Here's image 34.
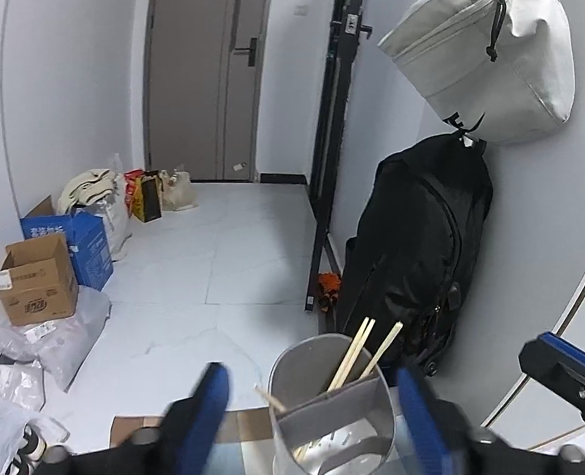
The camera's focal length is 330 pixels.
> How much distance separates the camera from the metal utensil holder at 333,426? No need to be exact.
Estimated at 28 cm.
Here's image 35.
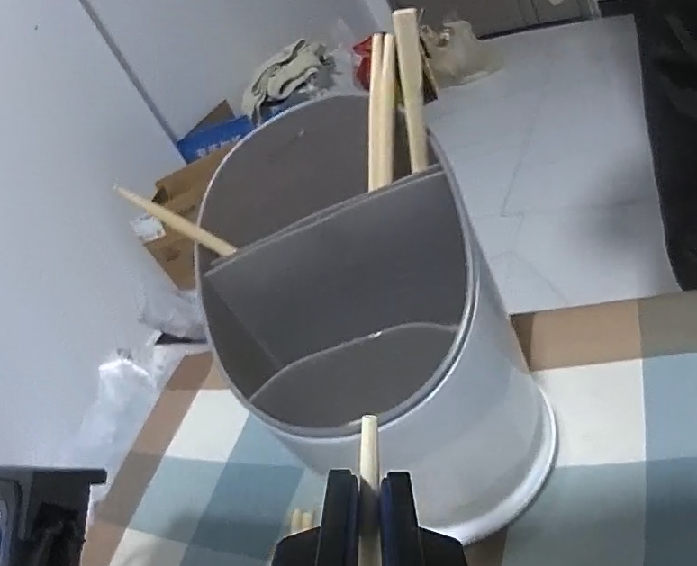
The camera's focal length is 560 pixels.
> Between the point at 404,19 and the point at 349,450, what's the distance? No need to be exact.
Estimated: 14 cm.
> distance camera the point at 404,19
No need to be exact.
Estimated at 16 cm.
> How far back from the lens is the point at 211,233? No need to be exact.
Roughly 23 cm from the viewpoint.
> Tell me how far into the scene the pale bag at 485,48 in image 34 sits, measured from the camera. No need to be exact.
It's about 25 cm away.
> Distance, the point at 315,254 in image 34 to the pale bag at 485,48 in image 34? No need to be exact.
Somewhere around 89 cm.
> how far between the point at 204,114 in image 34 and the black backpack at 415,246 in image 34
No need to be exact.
I get 216 cm.
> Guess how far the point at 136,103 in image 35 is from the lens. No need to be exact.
127 cm or so.
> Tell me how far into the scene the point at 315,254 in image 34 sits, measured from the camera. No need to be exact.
It's 110 cm away.
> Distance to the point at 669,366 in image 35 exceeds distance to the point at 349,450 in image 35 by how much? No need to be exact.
By about 6 cm.
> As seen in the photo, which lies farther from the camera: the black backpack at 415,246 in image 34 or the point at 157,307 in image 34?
The point at 157,307 in image 34.
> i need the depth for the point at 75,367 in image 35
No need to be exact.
The camera is 107 cm from the point at 75,367 in image 35.
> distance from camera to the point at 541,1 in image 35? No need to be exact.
Roughly 204 cm from the viewpoint.
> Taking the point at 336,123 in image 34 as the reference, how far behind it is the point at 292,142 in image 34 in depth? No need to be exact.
The point at 292,142 in image 34 is 149 cm farther back.
